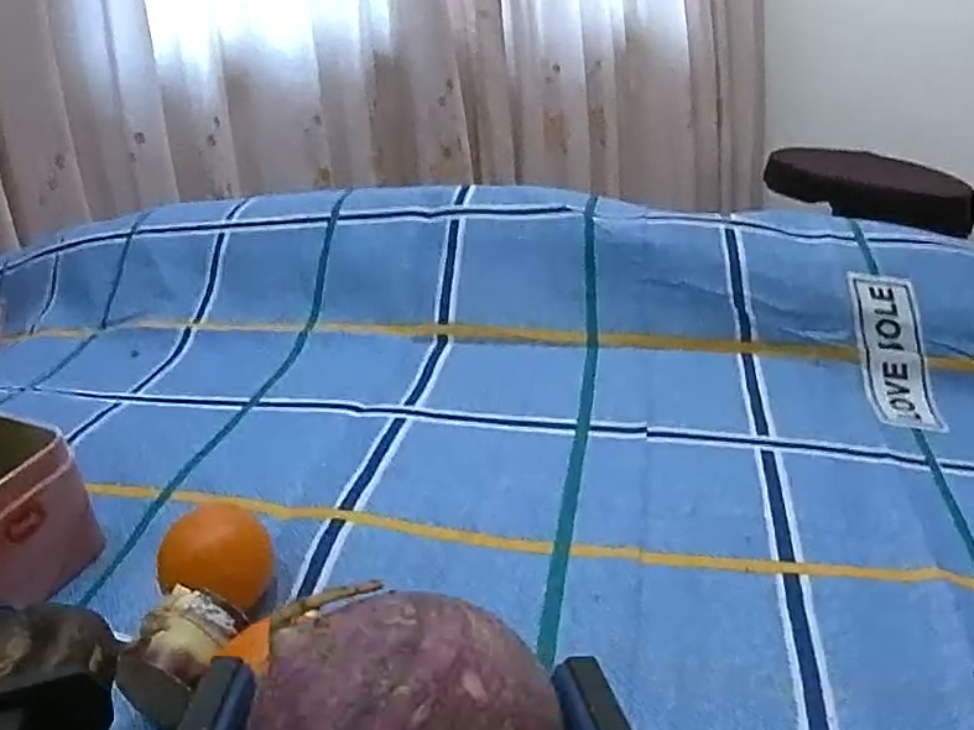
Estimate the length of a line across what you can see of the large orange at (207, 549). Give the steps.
True span ≈ 3.6 cm
Endpoints: (164, 537), (274, 568)
Span in pixels = √((274 − 164)² + (568 − 537)²) = 114 px
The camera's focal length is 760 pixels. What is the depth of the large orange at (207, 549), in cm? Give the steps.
Distance = focal length × true span / span in pixels = 760 × 3.6 / 114 = 24.0 cm
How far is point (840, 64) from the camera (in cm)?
181.1
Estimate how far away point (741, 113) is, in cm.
198.0
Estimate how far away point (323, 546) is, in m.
0.256
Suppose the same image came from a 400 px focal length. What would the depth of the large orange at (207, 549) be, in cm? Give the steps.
Distance = focal length × true span / span in pixels = 400 × 3.6 / 114 = 12.6 cm
